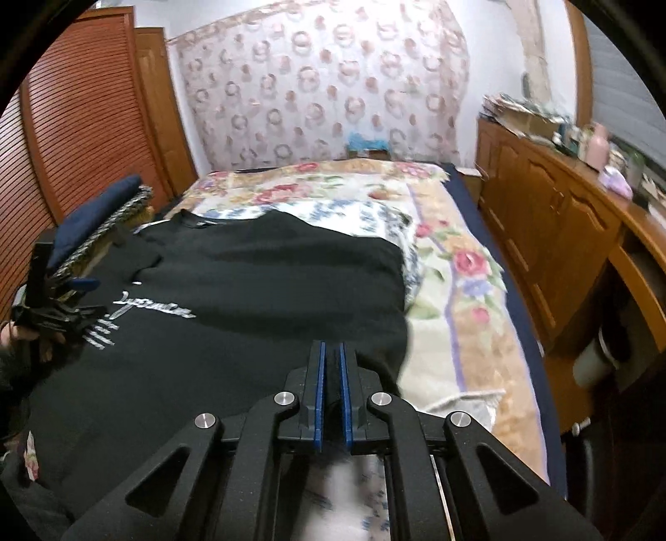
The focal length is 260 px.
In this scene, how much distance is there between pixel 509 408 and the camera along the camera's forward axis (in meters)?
0.34

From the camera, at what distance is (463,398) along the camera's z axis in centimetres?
35.5

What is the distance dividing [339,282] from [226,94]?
7.374ft

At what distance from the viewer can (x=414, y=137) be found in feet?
5.34

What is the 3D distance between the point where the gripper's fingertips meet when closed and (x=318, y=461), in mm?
68

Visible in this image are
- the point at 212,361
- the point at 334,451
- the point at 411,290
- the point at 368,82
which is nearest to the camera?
the point at 334,451

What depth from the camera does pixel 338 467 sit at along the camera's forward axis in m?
0.12

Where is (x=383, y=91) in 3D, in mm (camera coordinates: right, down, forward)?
(373, -1403, 1452)

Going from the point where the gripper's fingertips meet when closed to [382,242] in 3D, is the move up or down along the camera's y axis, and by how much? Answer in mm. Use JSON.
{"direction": "up", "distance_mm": 77}

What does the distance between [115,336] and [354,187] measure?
1014 millimetres

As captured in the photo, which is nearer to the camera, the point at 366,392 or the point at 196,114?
the point at 366,392

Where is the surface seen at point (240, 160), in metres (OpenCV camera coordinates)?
(-0.813, -1.111, 1.989)

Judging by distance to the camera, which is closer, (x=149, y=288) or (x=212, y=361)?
(x=212, y=361)

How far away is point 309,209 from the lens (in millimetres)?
349

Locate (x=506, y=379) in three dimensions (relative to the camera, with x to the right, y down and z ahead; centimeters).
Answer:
(32.9, 17.8, 38.1)

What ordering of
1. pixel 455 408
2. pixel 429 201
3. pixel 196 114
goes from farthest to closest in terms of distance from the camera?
pixel 196 114
pixel 429 201
pixel 455 408

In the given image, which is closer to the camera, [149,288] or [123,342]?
[123,342]

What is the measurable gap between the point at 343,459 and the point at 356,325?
0.317ft

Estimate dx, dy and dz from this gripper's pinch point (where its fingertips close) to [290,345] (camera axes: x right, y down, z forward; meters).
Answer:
(-0.032, 0.008, 0.057)

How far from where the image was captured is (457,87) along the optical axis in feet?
4.20

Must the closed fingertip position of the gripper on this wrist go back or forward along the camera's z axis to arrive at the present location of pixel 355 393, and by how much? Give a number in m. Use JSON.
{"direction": "back", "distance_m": 0.052}

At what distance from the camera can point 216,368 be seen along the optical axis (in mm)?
176

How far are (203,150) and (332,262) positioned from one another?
7.983 ft

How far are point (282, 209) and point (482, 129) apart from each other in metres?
1.89

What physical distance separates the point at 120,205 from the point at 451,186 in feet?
3.90

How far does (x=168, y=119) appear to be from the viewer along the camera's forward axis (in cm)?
146.4

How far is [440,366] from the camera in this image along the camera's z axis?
1.401ft
